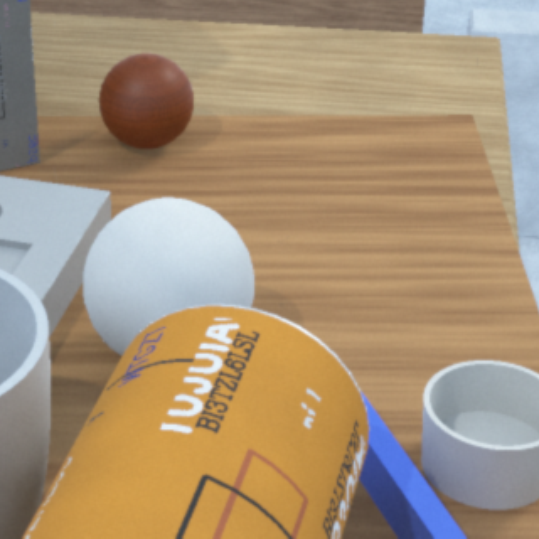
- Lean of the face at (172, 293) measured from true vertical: 27 deg
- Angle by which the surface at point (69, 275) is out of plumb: 1 deg
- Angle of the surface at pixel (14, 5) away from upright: 0 deg
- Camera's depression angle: 34 deg
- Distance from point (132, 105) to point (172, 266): 0.153 meters
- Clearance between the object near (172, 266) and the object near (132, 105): 0.100 meters
